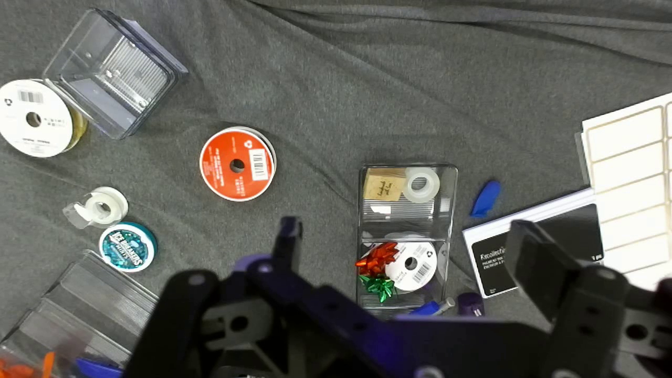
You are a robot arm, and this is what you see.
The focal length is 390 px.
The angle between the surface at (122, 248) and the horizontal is 3 deg.
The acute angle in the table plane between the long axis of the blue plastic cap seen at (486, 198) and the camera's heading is 21 deg.
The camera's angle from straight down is 19 deg.
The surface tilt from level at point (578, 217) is 2 deg.
